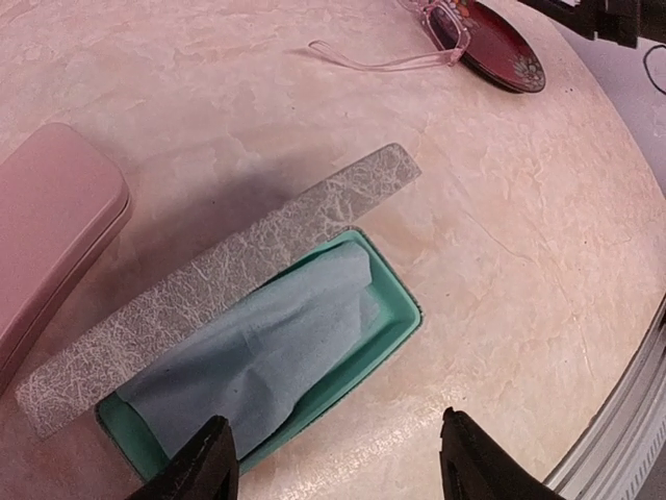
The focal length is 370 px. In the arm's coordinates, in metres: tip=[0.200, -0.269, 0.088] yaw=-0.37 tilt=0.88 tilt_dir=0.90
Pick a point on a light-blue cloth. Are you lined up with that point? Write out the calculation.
Light-blue cloth: at (244, 370)
Spot straight below the gripper: (284, 414)
Error right in the picture ≈ -0.019 m
Error up in the picture ≈ 0.021 m
Picture right, in the arm's axes = (cos(yaw), sin(yaw)) = (cos(-0.37), sin(-0.37)) = (0.932, -0.362)
Picture up, in the arm's axes = (-sin(yaw), cos(yaw)) = (0.362, 0.932)
Move = error right · picture right + error up · picture up = -0.019 · (0.932, -0.362) + 0.021 · (0.362, 0.932) = (-0.010, 0.026) m
Goal = tip + move = (0.200, -0.269) + (-0.010, 0.026) = (0.190, -0.243) m
Length of the move = √((-0.010)² + 0.026²) = 0.028 m
Lined up (within 0.02 m)? 0.028 ≥ 0.02, so no
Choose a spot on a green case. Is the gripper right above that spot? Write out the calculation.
Green case: at (399, 318)
Spot straight below the gripper: (284, 414)
Error right in the picture ≈ 0.063 m
Error up in the picture ≈ 0.049 m
Picture right, in the arm's axes = (cos(yaw), sin(yaw)) = (cos(-0.37), sin(-0.37)) = (0.932, -0.362)
Picture up, in the arm's axes = (-sin(yaw), cos(yaw)) = (0.362, 0.932)
Move = error right · picture right + error up · picture up = 0.063 · (0.932, -0.362) + 0.049 · (0.362, 0.932) = (0.076, 0.023) m
Goal = tip + move = (0.200, -0.269) + (0.076, 0.023) = (0.276, -0.246) m
Length of the move = √(0.076² + 0.023²) = 0.079 m
Lined up (within 0.02 m)? 0.079 ≥ 0.02, so no
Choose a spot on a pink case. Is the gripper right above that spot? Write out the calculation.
Pink case: at (63, 192)
Spot straight below the gripper: (284, 414)
Error right in the picture ≈ -0.112 m
Error up in the picture ≈ 0.089 m
Picture right, in the arm's axes = (cos(yaw), sin(yaw)) = (cos(-0.37), sin(-0.37)) = (0.932, -0.362)
Picture up, in the arm's axes = (-sin(yaw), cos(yaw)) = (0.362, 0.932)
Move = error right · picture right + error up · picture up = -0.112 · (0.932, -0.362) + 0.089 · (0.362, 0.932) = (-0.072, 0.123) m
Goal = tip + move = (0.200, -0.269) + (-0.072, 0.123) = (0.128, -0.146) m
Length of the move = √((-0.072)² + 0.123²) = 0.143 m
Lined up (within 0.02 m)? 0.143 ≥ 0.02, so no
